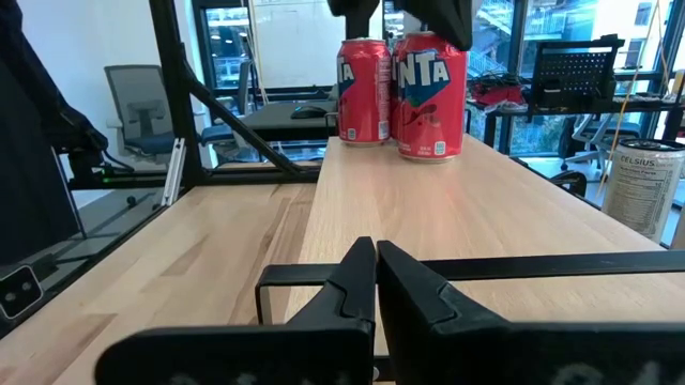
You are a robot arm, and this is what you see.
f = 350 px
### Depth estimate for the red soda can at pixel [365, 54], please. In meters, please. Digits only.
0.369

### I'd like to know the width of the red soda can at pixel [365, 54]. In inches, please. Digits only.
2.1

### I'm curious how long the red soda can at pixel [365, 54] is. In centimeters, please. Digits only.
11.5

